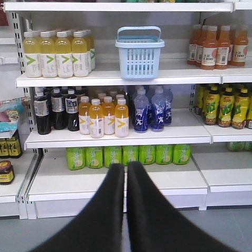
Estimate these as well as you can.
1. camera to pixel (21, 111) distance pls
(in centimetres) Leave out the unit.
133
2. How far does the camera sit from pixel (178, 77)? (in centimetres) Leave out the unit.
111
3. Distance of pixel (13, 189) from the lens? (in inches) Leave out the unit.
50
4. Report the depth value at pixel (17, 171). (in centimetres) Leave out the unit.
142
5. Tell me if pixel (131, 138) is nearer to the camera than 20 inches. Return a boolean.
False
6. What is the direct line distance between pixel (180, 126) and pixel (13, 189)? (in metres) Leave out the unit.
0.89
